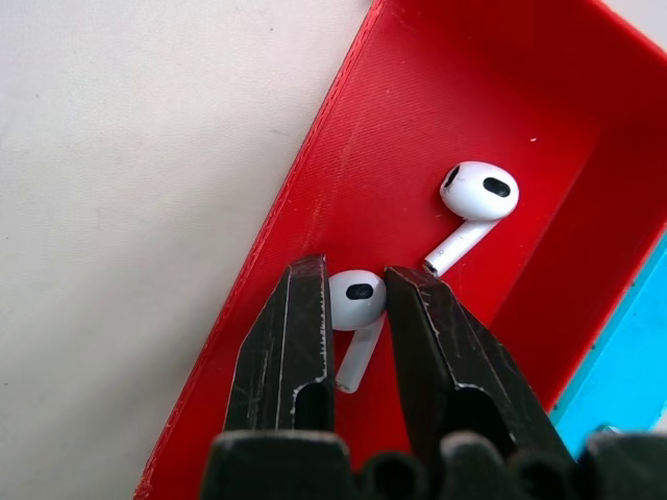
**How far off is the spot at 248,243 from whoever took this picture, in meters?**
0.107 m

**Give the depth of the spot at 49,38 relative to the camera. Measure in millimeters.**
92 mm

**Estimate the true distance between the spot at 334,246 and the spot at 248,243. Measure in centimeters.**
2.2 cm

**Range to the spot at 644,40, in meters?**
0.082 m

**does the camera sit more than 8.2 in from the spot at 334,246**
no

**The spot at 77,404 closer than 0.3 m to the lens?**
yes

